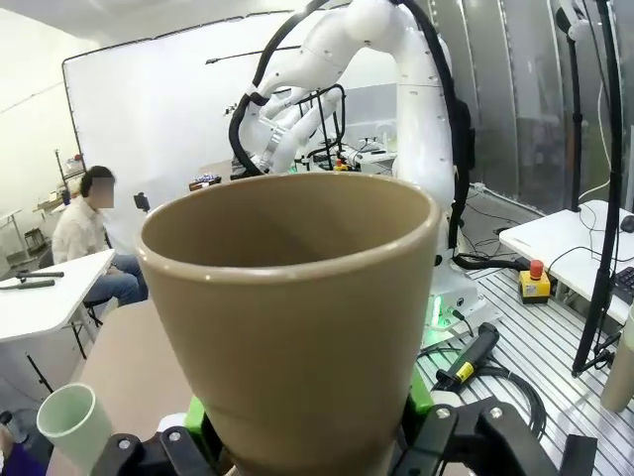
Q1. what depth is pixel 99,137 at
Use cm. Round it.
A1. 251 cm, roughly.

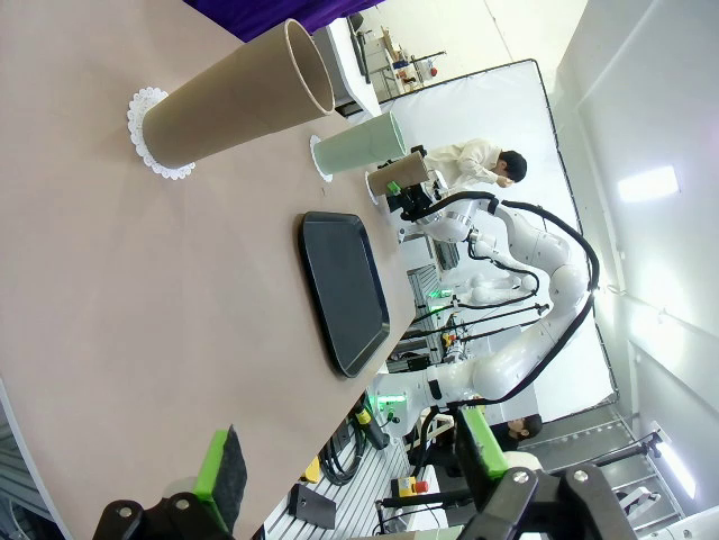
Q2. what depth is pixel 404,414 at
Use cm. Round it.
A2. 107 cm, roughly.

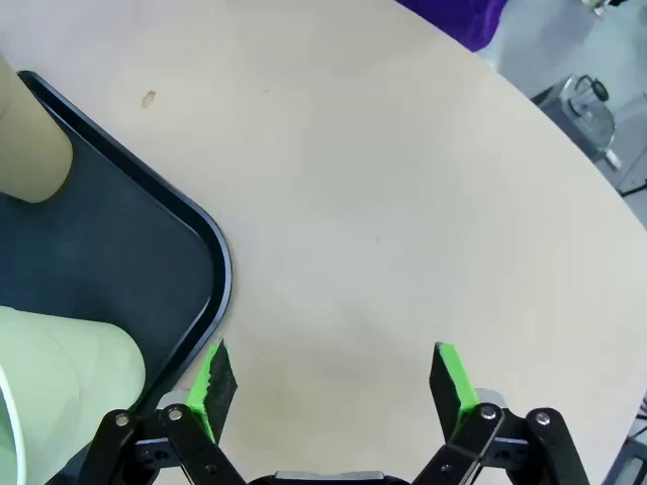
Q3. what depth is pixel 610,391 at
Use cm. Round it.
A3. 27 cm, roughly.

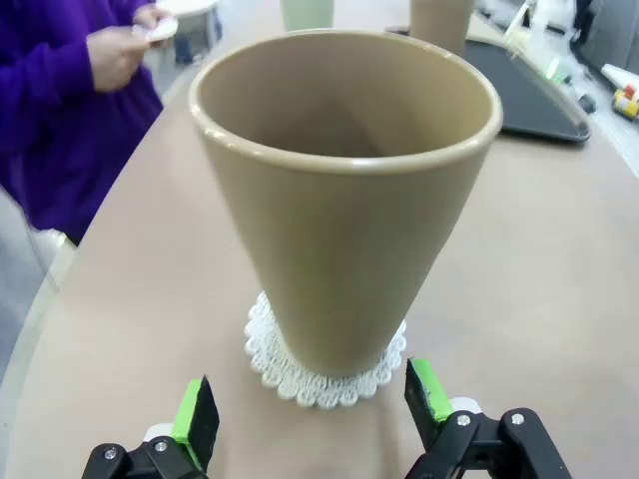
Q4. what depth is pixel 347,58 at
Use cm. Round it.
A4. 12 cm, roughly.

